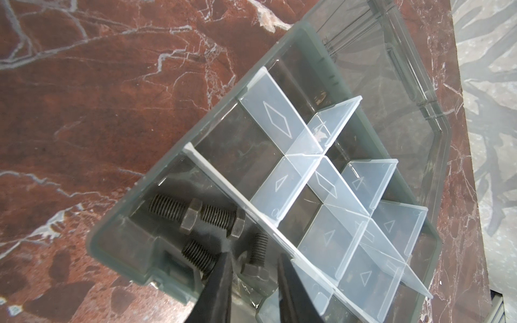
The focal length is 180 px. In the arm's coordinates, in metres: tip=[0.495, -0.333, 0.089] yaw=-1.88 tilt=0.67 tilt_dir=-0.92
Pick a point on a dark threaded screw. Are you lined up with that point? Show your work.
Dark threaded screw: at (194, 251)
Spot straight below the gripper: (227, 235)
Offset right in the image ~ -0.023 m
Offset up in the image ~ -0.010 m
Image right, in the arm's axes = (cos(yaw), sin(yaw)) = (cos(-1.88), sin(-1.88)) = (-0.304, -0.953)
Image up, in the arm's axes = (-sin(yaw), cos(yaw)) = (0.953, -0.304)
Move = offset right * image right + offset up * image up = -0.023 * (-0.304, -0.953) + (-0.010) * (0.953, -0.304) = (-0.003, 0.025) m
New position = tip + move = (0.495, -0.333) + (-0.003, 0.025) = (0.492, -0.308) m
Distance to move = sqrt((-0.003)**2 + 0.025**2) = 0.025 m
Lined up (within 0.02 m)? 0.025 >= 0.02, so no
